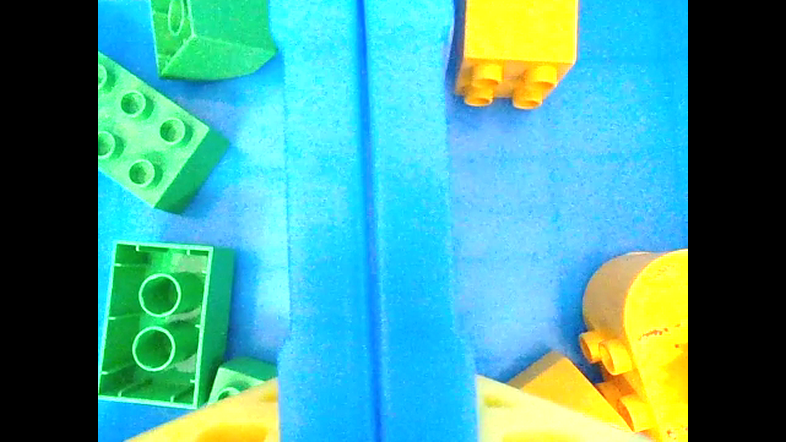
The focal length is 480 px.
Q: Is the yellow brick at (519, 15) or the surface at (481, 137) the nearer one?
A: The yellow brick at (519, 15)
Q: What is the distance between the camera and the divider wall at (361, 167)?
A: About 6.0 cm
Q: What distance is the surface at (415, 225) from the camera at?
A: About 5.9 cm
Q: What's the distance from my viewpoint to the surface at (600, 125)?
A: About 16.4 cm
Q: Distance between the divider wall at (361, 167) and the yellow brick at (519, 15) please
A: About 10.0 cm
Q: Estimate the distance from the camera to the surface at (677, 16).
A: About 16.4 cm
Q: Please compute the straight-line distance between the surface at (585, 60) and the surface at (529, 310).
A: About 8.7 cm
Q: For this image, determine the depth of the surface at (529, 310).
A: About 16.0 cm
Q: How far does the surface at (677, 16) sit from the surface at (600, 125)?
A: About 4.5 cm
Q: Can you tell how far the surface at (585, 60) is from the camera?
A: About 16.5 cm
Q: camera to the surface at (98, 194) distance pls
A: About 17.0 cm
